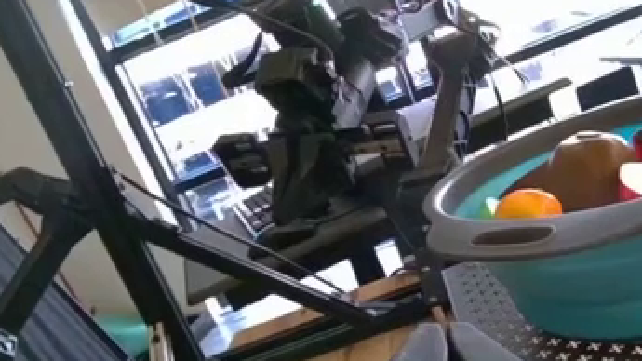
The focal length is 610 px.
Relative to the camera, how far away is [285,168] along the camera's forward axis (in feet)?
1.73

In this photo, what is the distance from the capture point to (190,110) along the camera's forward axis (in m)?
3.57

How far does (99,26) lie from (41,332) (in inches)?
62.30

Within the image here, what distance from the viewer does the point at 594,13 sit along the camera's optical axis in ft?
11.02

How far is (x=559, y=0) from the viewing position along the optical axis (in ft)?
11.08

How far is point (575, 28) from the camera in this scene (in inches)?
132.65

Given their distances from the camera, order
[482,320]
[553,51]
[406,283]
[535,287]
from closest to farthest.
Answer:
[535,287] < [482,320] < [406,283] < [553,51]

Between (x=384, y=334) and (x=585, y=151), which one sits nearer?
(x=585, y=151)

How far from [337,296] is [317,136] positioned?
0.885 feet

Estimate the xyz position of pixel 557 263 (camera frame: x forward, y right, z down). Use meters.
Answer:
(0.229, 0.094, 0.033)

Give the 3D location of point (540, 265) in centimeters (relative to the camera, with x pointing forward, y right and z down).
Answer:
(23.6, 9.0, 3.4)

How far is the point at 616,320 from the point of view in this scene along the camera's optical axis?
241 millimetres

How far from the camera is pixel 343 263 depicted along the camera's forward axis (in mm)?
1008

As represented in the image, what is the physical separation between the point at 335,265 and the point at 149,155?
279.4cm

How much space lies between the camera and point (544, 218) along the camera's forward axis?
217mm

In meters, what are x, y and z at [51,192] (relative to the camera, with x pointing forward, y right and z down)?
(0.727, -0.303, 0.016)

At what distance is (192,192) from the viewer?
3.69m

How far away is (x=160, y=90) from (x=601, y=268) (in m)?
3.50

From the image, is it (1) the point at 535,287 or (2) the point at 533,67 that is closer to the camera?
(1) the point at 535,287

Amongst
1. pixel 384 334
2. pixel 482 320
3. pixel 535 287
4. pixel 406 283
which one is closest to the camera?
pixel 535 287

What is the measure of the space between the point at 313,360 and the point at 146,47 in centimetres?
306.6

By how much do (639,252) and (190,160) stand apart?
11.525 feet
